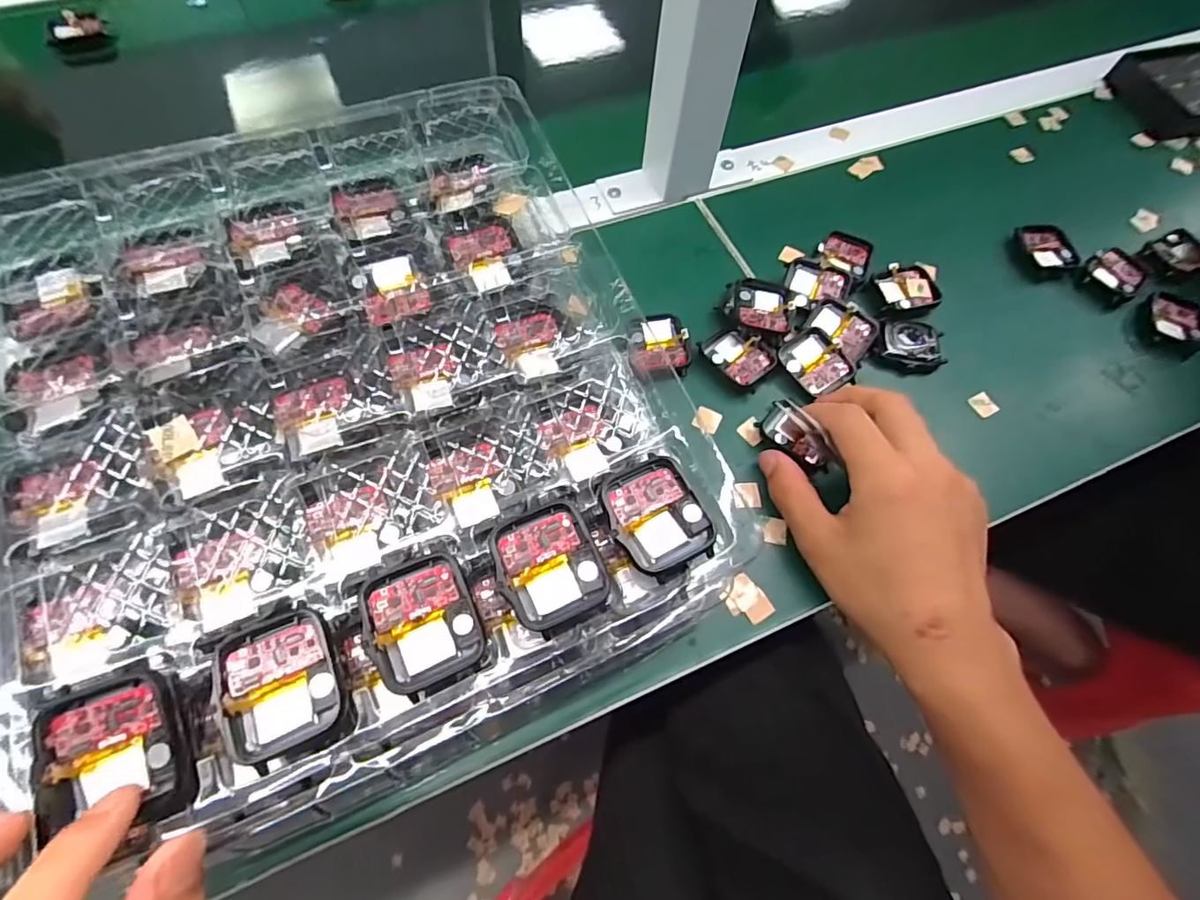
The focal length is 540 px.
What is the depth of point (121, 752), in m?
0.17
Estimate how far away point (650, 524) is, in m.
0.21
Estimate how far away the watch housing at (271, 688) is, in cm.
18.8
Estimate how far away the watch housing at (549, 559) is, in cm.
21.1
